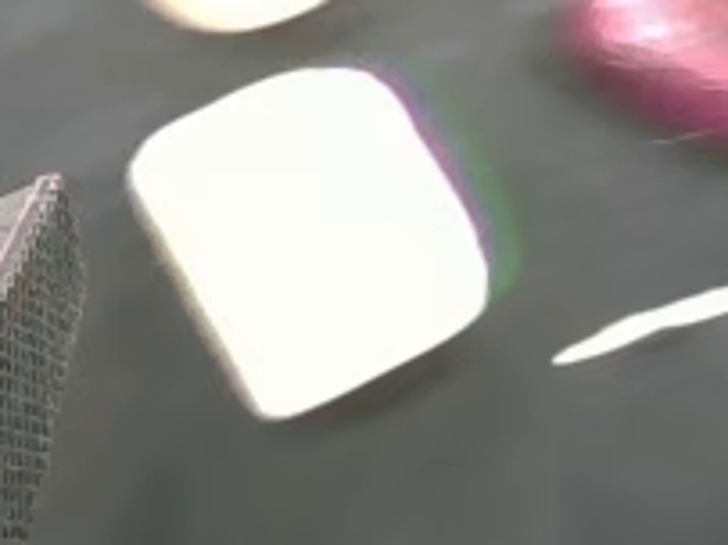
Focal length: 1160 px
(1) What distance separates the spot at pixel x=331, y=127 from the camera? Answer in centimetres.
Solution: about 32.3 centimetres
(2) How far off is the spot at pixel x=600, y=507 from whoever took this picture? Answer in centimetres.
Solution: about 31.6 centimetres
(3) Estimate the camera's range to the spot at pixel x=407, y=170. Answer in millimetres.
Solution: about 326 millimetres
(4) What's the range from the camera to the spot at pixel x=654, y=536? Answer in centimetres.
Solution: about 31.6 centimetres
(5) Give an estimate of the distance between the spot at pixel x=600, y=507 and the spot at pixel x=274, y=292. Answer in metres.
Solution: about 0.107 metres
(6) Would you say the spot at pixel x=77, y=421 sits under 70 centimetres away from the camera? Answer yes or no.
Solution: yes
